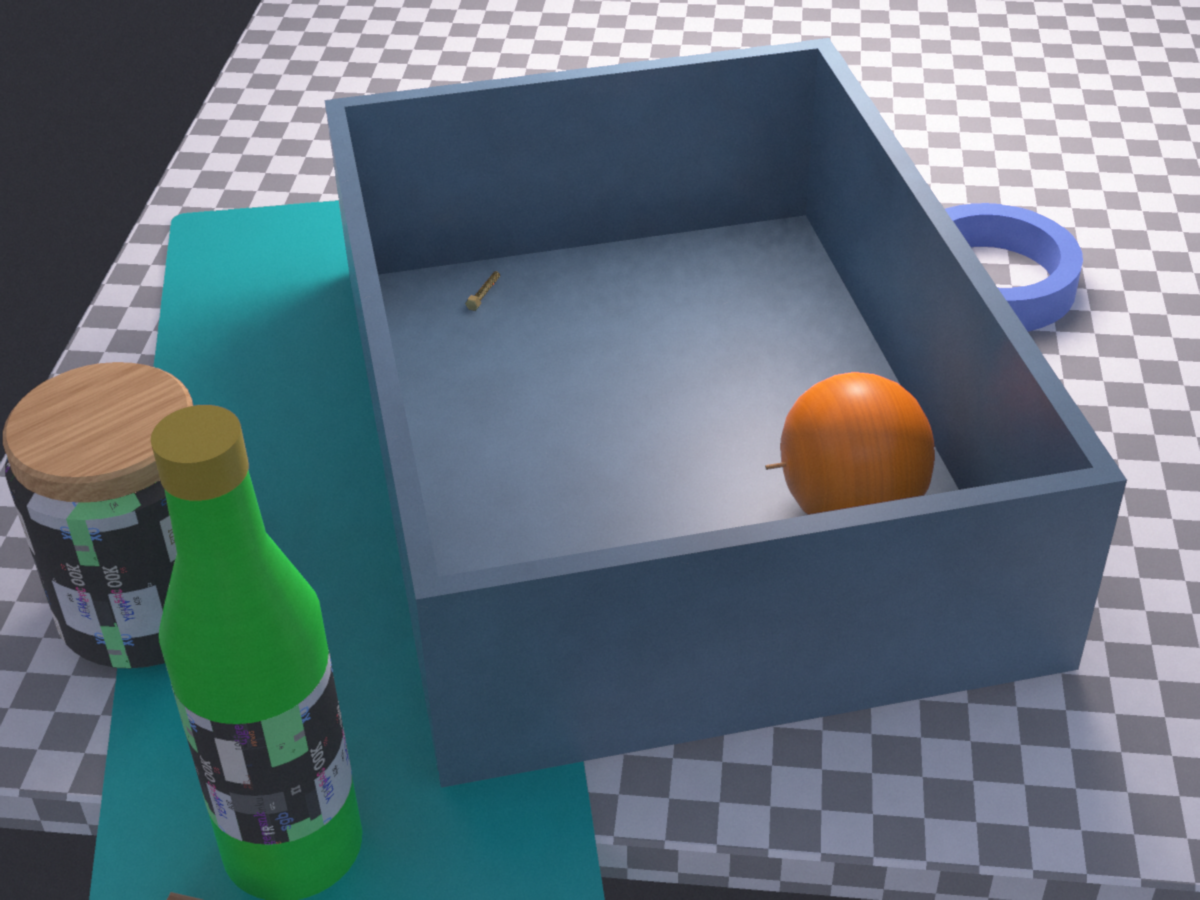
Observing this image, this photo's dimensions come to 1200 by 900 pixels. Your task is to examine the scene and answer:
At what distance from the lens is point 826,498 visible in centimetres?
80.6

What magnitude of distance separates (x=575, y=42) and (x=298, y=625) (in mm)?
743

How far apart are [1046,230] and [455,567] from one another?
430 mm

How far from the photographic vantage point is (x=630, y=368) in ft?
3.117

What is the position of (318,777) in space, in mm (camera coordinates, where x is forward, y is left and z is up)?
(656, 110, -128)

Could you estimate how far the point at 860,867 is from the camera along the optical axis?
27.87 inches

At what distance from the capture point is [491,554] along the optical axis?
0.840 m

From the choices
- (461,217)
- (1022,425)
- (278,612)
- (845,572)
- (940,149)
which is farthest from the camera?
(940,149)

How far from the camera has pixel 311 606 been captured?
2.037ft

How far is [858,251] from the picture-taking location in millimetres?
970

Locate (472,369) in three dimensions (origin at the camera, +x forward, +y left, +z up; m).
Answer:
(0.952, 0.073, 0.046)

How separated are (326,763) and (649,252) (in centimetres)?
47.2

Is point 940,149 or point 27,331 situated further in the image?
point 27,331

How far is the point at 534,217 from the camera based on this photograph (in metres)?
1.021

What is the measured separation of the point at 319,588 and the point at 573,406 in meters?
0.183

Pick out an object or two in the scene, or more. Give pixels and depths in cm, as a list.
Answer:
- jar (97,505): 72.1 cm
- bottle (251,672): 60.3 cm

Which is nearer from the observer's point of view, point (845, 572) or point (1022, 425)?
point (845, 572)

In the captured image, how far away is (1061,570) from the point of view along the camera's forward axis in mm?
730
